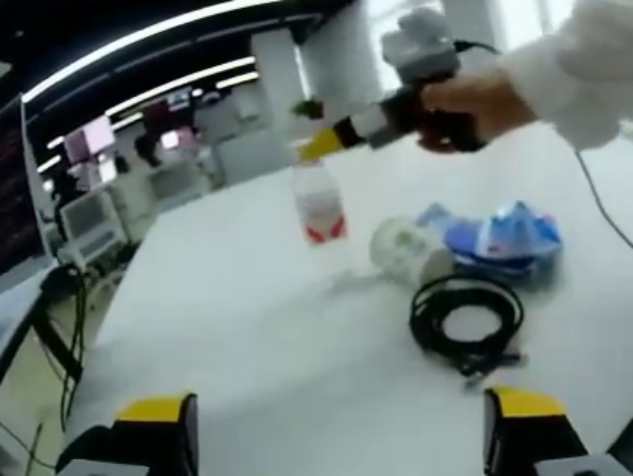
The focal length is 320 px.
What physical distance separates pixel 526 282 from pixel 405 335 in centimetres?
15.6

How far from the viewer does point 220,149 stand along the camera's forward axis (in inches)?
56.88

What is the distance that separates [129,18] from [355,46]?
131.07 inches

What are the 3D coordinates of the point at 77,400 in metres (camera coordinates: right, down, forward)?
(-0.309, 0.199, 0.286)

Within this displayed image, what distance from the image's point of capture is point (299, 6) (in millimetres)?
4405

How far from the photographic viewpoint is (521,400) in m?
0.080

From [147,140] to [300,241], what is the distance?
2263mm

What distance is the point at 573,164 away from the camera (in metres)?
0.598

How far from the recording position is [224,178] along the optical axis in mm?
1478

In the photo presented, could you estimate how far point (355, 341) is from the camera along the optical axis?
29.8 cm

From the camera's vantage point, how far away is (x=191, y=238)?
722 mm

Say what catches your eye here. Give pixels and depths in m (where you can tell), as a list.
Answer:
- coiled black cable (465, 316)
- white tape roll (400, 249): 0.338 m
- clear plastic bottle (317, 202)

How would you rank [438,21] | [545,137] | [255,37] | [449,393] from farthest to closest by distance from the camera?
[255,37], [545,137], [438,21], [449,393]

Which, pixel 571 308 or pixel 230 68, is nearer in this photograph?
pixel 571 308

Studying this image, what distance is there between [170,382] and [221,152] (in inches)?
51.68

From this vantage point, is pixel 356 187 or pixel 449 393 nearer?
pixel 449 393

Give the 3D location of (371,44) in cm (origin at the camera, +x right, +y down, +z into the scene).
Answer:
(76.0, -281.0, 401.4)

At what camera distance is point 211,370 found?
306mm
